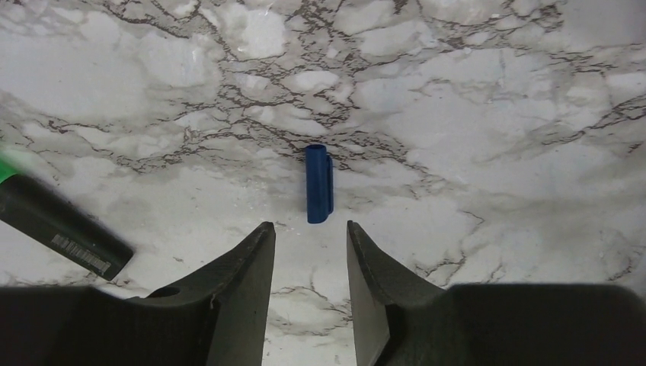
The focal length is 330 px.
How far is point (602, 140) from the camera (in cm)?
16.9
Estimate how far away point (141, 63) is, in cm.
15.7
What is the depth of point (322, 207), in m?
0.176
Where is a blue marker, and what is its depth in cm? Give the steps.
Pixel: (319, 165)
Edges: (318, 144), (321, 222)
Apparent span = sqrt((321 - 318)^2 + (222 - 144)^2) = 78 px
Physical span: about 4.2 cm
Distance = focal length * physical span / apparent span = 330 * 4.2 / 78 = 17.8 cm
